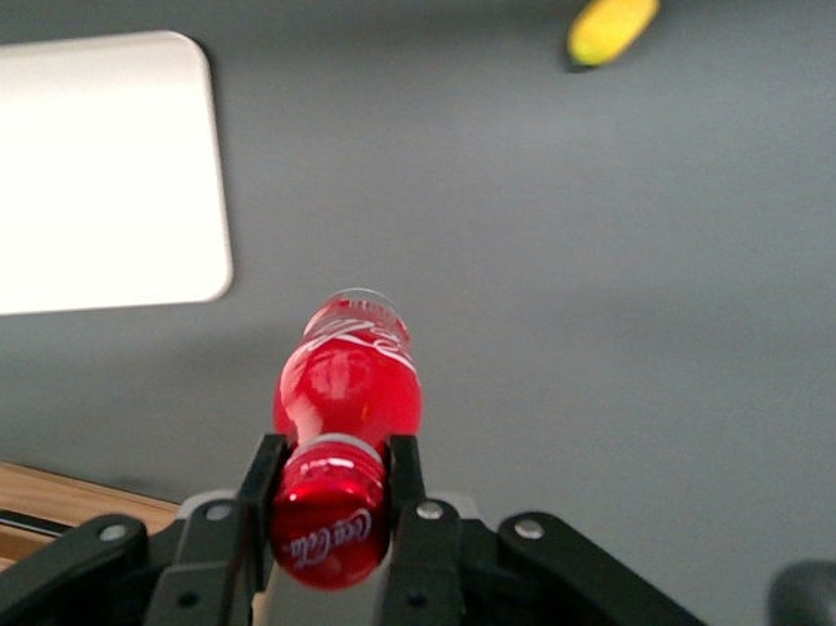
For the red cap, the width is 0.9 inches.
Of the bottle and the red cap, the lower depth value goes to the red cap.
